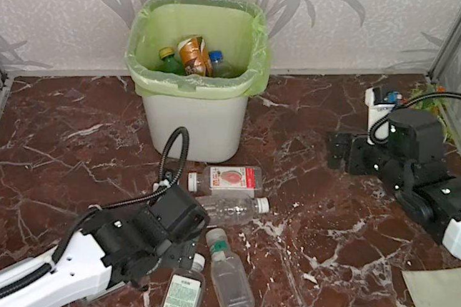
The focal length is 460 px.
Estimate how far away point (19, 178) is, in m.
1.038
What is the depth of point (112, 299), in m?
0.862
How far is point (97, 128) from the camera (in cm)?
113.0
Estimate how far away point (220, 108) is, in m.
0.925
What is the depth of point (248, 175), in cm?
98.5
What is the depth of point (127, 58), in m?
0.844
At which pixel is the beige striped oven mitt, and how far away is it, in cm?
(442, 299), 85.6 cm
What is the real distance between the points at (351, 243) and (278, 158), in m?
0.246
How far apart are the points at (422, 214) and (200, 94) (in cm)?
40.2
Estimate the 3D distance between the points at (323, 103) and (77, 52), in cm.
66.3
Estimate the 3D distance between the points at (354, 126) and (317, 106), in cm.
10.3
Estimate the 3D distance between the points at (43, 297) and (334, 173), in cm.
74.2
